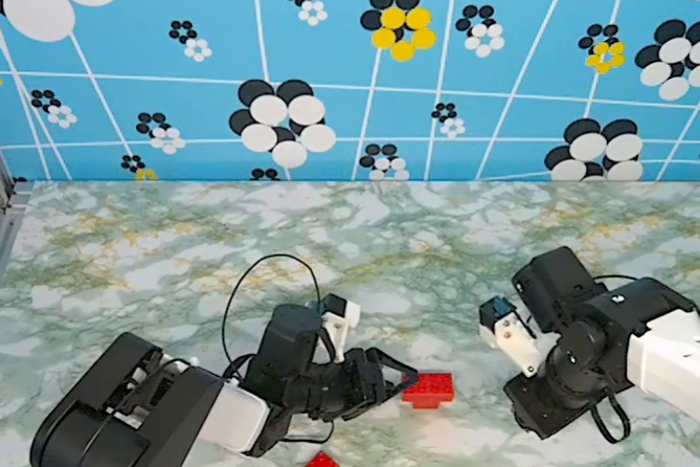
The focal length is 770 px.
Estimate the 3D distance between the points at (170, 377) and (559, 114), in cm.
80.7
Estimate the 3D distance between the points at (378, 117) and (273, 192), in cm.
20.4
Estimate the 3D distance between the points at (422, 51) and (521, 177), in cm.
29.4
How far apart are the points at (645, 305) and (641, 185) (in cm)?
68.1
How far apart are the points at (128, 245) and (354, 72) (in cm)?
42.3
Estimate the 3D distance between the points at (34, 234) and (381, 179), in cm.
55.0
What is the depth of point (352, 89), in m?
1.141
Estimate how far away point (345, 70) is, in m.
1.119
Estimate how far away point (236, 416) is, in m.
0.715
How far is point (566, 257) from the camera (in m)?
0.719
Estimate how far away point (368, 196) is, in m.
1.224
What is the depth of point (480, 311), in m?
0.830
